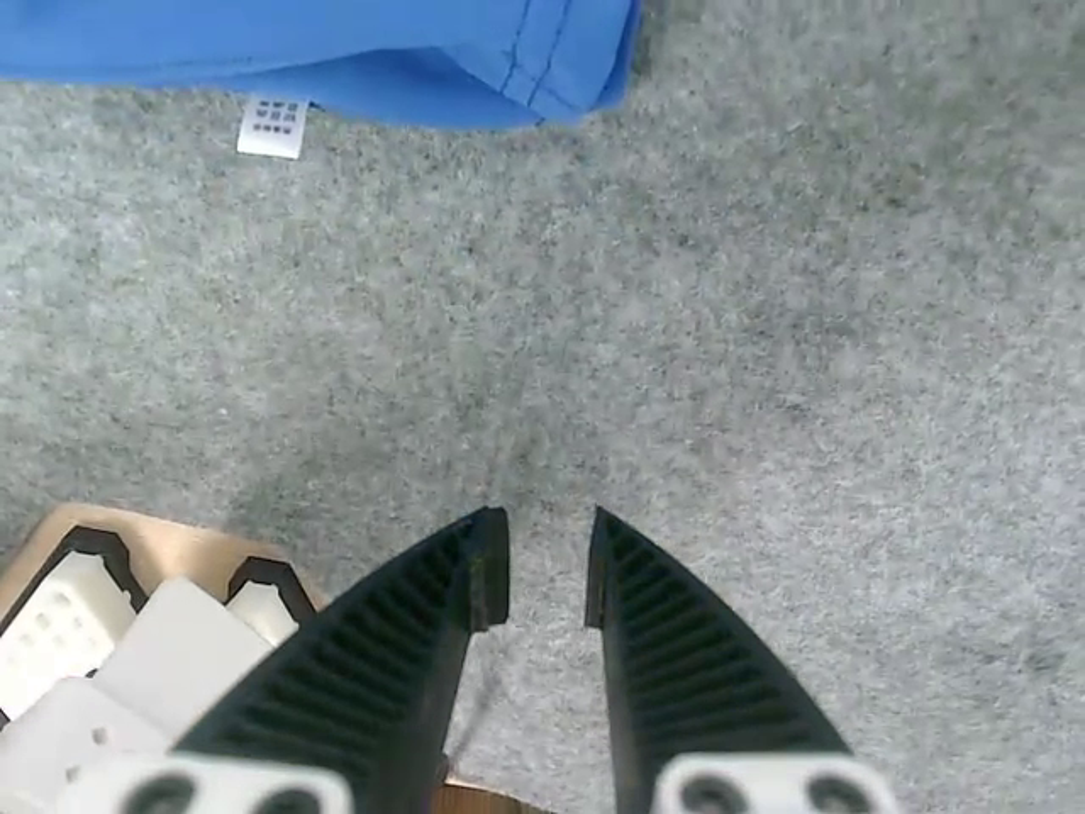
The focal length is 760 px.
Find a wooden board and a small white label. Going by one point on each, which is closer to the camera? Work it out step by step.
Wooden board: at (161, 546), depth ≈ 24.9 cm
Small white label: at (272, 121), depth ≈ 19.2 cm
Comparison: 19.2 < 24.9
Answer: small white label
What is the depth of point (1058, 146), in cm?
19.3
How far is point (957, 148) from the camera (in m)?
0.19
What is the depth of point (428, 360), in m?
0.22
